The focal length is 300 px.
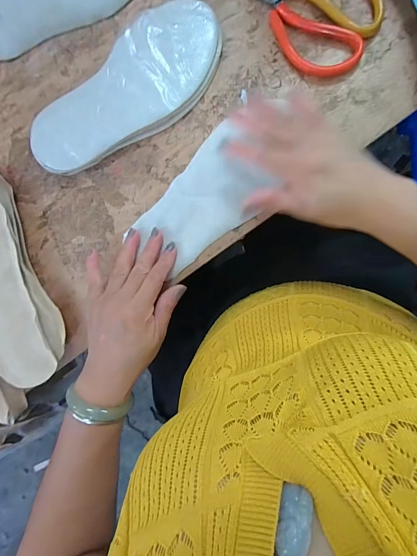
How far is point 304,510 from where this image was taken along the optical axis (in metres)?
0.171

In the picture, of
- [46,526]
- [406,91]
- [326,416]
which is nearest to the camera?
[326,416]

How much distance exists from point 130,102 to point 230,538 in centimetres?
38.2

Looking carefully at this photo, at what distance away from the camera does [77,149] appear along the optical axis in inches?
13.38

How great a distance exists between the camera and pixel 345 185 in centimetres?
24.9

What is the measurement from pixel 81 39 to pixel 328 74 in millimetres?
286

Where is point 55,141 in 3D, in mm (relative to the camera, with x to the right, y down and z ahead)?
(-168, -153, 341)

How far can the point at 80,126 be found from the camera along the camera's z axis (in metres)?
0.333

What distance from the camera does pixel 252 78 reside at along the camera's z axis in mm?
317

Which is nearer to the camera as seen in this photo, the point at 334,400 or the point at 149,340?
the point at 334,400

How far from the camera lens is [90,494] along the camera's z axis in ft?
1.110

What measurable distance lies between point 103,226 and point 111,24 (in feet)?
0.766

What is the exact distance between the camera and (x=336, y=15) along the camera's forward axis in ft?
0.963

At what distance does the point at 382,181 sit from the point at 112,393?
0.331 metres

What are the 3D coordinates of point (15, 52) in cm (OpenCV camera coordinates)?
(-22.8, -27.1, 36.3)

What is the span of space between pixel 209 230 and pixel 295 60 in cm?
20.4

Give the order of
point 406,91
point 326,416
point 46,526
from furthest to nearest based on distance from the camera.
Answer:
point 46,526 > point 406,91 > point 326,416

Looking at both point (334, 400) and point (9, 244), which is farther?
point (9, 244)

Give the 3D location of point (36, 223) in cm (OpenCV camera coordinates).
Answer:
(-20.4, -6.7, 37.5)

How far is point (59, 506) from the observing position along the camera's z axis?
33.3cm

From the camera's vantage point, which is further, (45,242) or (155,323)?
(45,242)

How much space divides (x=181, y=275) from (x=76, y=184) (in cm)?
16.6

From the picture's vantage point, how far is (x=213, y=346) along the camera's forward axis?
0.349 metres
